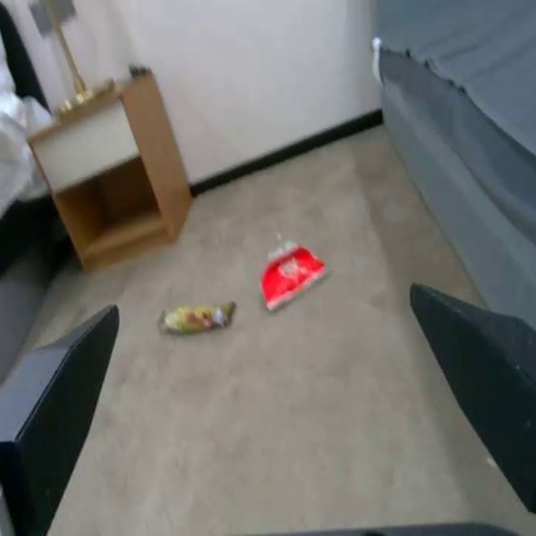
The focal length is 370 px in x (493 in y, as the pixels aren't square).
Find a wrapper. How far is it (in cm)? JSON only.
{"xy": [198, 317], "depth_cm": 92.4}
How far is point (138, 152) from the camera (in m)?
1.23
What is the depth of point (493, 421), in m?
0.09
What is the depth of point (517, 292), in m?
0.42
